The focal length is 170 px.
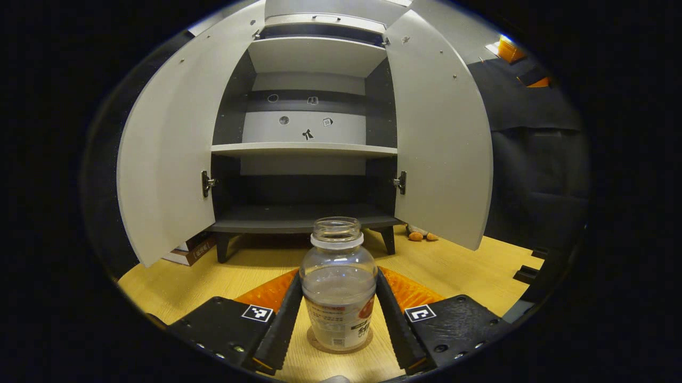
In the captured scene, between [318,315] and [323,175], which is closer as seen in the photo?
[318,315]

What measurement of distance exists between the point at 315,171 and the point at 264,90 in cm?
43.4

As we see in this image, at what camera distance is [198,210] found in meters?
0.24

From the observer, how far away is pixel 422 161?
0.31 meters

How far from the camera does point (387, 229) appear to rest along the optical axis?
418mm

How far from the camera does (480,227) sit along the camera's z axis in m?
0.18

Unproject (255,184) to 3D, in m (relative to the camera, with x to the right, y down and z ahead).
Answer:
(-0.295, -0.035, 0.541)

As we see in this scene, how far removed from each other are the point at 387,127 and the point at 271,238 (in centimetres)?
55.2

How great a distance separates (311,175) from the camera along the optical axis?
59.1cm

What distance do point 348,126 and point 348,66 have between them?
0.991 ft

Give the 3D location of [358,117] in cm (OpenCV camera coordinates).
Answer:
(7.3, -34.7, 62.1)

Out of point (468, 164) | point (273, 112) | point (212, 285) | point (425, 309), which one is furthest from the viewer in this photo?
point (273, 112)

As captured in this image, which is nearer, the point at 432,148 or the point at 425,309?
the point at 425,309

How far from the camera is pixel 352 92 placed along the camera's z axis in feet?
1.95

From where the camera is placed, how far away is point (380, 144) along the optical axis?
1.674ft

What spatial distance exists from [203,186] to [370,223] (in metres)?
0.37

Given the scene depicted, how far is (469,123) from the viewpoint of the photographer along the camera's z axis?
0.19 m

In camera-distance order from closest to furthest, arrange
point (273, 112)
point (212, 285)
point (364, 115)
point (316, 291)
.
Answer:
point (316, 291), point (212, 285), point (273, 112), point (364, 115)

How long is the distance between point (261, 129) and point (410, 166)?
1.695 ft

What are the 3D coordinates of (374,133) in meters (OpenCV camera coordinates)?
(0.120, -0.238, 0.548)

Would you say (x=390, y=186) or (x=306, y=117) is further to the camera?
(x=306, y=117)

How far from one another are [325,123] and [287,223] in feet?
1.46

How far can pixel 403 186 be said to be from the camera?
37.3cm
